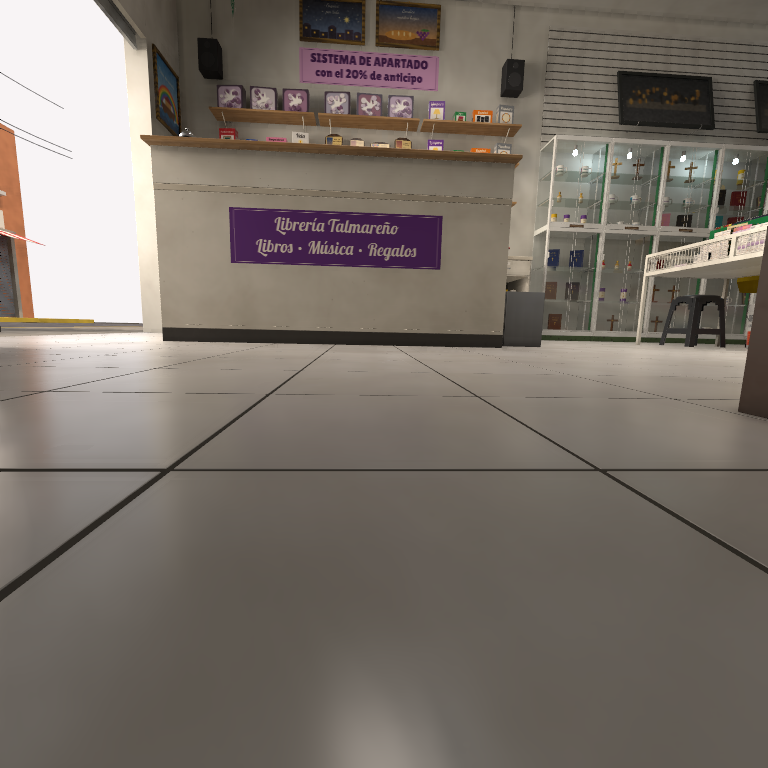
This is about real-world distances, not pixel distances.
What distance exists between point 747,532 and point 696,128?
6.00 m

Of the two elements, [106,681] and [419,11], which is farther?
[419,11]

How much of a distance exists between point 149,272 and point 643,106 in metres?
5.54

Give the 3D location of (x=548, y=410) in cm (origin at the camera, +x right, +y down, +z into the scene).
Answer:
(23.5, 3.8, 55.3)

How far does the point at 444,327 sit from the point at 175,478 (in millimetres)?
2141

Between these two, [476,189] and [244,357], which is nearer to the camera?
[244,357]

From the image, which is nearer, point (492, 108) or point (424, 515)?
point (424, 515)

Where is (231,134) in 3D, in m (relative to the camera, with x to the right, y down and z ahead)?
(-1.593, -2.606, 4.042)

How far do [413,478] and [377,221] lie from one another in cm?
215.8

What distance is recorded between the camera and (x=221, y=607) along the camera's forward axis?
0.511ft

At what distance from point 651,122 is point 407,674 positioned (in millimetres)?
5880

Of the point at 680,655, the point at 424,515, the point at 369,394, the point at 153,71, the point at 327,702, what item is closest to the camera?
the point at 327,702

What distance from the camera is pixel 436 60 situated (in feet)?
13.78

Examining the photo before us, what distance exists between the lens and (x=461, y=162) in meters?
2.19

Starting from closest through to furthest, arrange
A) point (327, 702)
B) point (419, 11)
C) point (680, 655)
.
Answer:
point (327, 702)
point (680, 655)
point (419, 11)

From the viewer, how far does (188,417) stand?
464 mm

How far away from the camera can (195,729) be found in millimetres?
109

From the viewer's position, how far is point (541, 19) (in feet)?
13.81

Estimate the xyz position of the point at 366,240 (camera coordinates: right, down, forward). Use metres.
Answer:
(-0.100, -0.822, 2.218)

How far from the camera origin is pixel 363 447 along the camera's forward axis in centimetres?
36.5

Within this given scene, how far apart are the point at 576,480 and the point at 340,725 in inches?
9.69

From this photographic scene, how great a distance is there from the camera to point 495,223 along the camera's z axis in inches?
88.54

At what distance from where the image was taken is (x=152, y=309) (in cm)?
379.2
